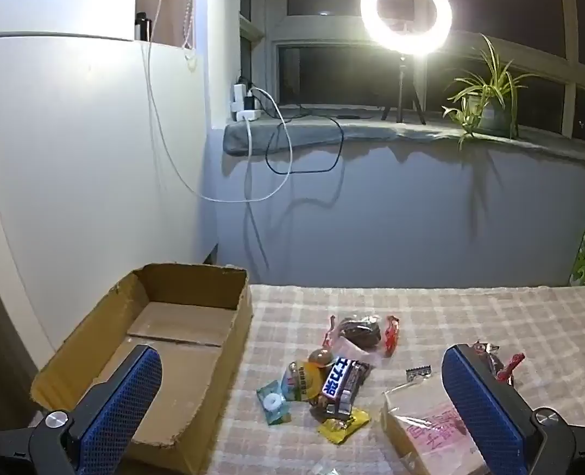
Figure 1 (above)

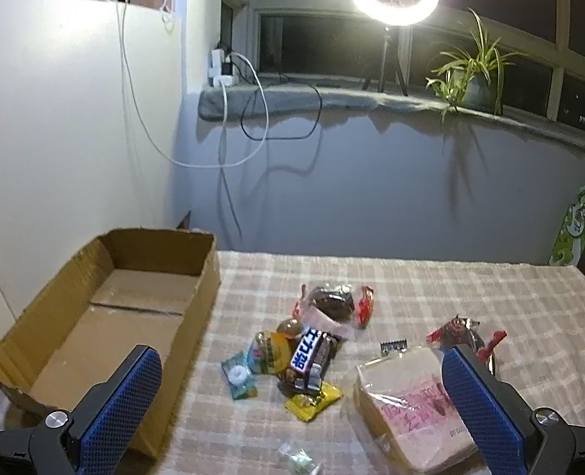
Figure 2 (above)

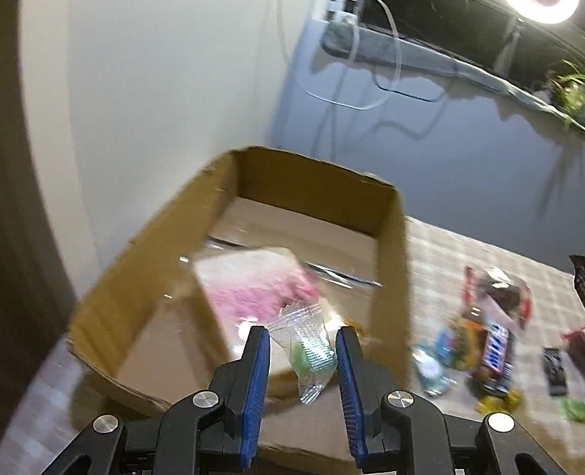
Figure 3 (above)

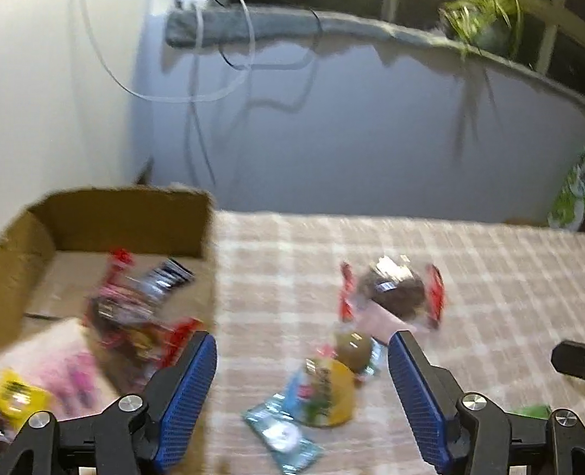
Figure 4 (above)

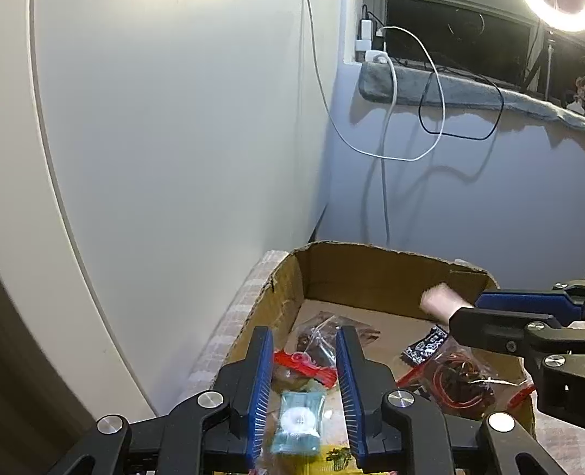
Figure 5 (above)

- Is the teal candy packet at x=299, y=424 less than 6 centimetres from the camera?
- No.
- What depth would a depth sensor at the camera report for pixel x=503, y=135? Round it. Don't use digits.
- Fifty-seven centimetres.
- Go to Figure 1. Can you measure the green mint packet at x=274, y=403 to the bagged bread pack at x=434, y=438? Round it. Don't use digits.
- Fifteen centimetres.
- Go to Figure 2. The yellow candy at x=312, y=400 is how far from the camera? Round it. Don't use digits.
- Twenty-six centimetres.
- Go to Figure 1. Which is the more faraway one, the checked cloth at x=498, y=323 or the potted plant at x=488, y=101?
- The potted plant.
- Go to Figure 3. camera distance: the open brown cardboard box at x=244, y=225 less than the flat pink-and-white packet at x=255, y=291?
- No.
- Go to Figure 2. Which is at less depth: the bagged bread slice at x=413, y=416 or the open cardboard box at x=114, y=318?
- The bagged bread slice.
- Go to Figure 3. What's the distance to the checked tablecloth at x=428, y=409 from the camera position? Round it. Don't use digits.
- Seven centimetres.
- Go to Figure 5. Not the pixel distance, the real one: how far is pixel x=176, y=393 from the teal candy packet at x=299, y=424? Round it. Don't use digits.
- Twelve centimetres.
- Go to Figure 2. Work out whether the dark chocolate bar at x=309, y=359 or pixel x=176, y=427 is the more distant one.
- The dark chocolate bar at x=309, y=359.
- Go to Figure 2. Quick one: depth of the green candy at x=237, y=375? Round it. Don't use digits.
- Twenty-eight centimetres.
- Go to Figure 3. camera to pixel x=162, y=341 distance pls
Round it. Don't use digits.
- Twenty-one centimetres.
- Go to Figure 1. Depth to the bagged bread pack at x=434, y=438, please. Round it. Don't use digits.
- Twenty-one centimetres.
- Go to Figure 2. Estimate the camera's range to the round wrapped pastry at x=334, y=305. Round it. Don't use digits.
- Thirty-six centimetres.
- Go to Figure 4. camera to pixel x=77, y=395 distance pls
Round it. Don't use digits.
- Thirteen centimetres.
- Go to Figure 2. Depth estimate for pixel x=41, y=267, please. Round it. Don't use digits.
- Thirty-four centimetres.
